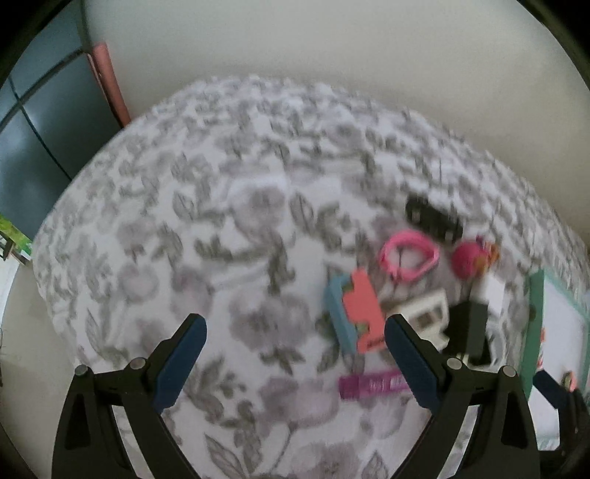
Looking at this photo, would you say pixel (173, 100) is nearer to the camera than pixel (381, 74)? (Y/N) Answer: N.
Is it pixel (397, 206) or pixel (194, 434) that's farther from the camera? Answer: Pixel (397, 206).
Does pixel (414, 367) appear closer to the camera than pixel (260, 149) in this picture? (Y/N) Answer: Y.
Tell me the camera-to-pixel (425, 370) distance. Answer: Approximately 6.7 cm.
